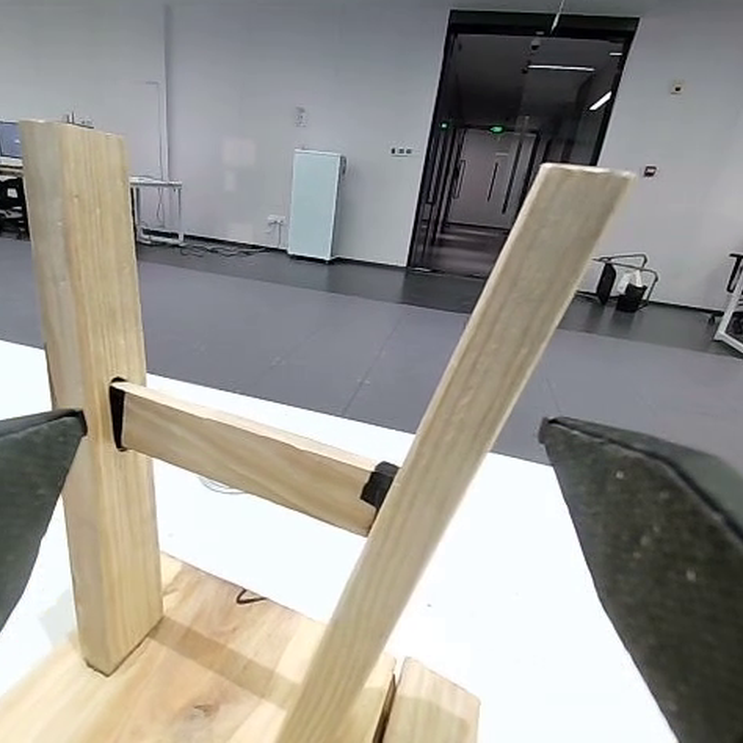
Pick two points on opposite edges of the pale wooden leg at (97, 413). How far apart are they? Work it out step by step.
True size ≈ 20.7 cm
Edges: (71, 126), (121, 660)
Size in pixels = √((121 - 71)² + (660 - 126)²) = 536 px
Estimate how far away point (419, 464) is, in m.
0.13
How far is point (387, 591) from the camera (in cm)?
14.1
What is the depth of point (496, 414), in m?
0.12
